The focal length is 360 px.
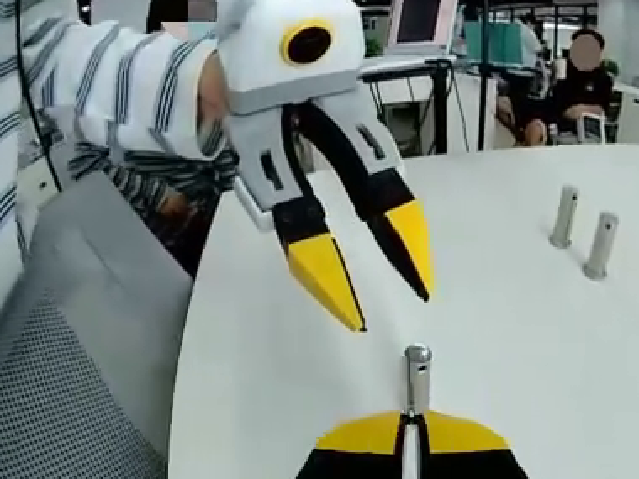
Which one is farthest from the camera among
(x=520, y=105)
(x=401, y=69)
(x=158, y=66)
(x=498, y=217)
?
(x=520, y=105)

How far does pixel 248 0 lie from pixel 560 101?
8.019ft

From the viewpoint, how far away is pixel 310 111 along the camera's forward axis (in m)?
0.198

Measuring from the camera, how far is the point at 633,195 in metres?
0.396

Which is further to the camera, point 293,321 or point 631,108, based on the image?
point 631,108

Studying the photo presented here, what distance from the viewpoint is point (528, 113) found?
1.936 meters

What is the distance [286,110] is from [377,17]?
5769 mm

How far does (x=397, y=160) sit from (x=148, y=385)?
26.5cm

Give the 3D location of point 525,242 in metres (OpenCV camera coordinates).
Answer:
(0.218, 0.002, 0.335)

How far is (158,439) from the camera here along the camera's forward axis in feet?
0.774

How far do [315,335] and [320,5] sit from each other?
226mm

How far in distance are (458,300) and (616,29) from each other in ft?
21.010

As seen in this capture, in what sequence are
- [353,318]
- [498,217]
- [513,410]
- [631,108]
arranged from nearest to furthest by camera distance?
1. [353,318]
2. [513,410]
3. [498,217]
4. [631,108]

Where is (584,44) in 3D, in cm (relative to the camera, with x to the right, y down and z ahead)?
(160.7, -132.1, 156.9)

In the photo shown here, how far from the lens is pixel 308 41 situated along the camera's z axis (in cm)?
15.1

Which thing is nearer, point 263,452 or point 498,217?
point 263,452

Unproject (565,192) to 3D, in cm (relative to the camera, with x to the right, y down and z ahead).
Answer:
(24.4, -5.2, 29.5)

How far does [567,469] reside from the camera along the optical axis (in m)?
0.133

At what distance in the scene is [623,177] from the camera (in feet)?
1.521

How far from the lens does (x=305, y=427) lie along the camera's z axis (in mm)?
202

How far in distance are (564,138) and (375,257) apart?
2247 mm

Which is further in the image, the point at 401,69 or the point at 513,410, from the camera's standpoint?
the point at 401,69

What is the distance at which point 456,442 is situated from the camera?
0.260 ft
